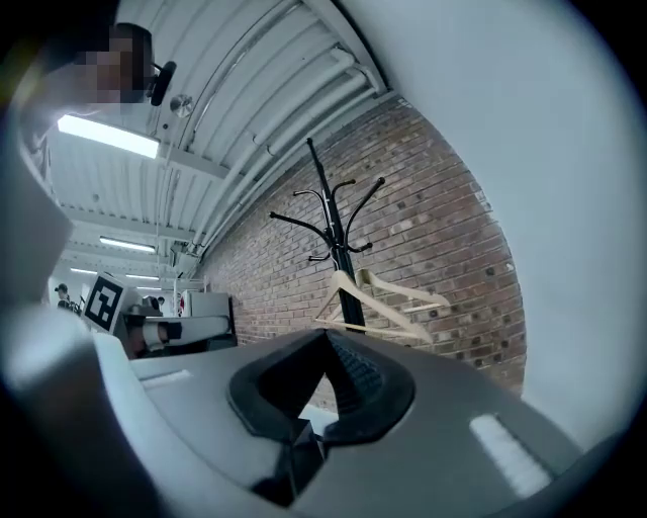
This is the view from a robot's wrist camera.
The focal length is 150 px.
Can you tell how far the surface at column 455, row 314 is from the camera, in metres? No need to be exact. The distance from the camera to the surface at column 455, row 314 is 0.54 m.
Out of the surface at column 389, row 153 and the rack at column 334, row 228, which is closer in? Comparing the surface at column 389, row 153 and the rack at column 334, row 228, the smaller distance from the camera belongs to the rack at column 334, row 228.
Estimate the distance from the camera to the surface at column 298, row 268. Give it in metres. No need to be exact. The camera depth at the surface at column 298, row 268 is 1.15 m.
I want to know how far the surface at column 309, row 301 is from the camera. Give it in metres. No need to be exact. Seen from the camera, the surface at column 309, row 301 lies at a depth of 1.05 m.
